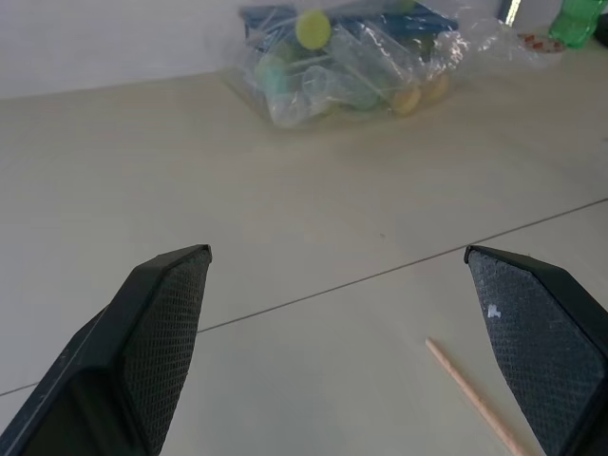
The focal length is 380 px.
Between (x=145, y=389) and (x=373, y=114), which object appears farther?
(x=373, y=114)

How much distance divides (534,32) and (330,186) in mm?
540

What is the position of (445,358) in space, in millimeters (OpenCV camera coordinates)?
(81, 74, 212)

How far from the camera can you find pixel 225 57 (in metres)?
0.473

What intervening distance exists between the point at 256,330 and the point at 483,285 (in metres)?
0.157

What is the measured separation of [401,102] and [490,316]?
0.363m

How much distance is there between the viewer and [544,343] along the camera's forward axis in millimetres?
70

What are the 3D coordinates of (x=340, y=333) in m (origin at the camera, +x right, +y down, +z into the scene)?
(0.022, 0.064, 0.225)

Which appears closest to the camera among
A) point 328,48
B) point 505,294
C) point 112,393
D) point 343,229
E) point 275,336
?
point 112,393

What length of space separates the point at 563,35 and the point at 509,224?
1.539 feet

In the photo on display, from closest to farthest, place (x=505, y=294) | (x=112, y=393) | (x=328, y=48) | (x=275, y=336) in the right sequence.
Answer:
(x=112, y=393) < (x=505, y=294) < (x=275, y=336) < (x=328, y=48)

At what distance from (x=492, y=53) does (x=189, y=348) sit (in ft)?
1.604

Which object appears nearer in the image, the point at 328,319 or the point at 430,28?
the point at 328,319

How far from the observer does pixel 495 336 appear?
0.089m

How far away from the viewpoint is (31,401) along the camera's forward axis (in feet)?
0.180

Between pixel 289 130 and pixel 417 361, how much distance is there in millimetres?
273

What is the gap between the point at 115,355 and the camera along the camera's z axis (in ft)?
0.189

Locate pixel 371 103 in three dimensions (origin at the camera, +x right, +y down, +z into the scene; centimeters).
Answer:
(7.4, -13.7, 40.6)

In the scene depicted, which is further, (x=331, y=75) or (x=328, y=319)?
(x=331, y=75)

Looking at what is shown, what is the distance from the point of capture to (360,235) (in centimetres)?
29.0

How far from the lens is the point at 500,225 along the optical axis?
11.84 inches

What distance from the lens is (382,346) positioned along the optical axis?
22.0 cm

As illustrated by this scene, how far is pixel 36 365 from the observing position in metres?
0.208
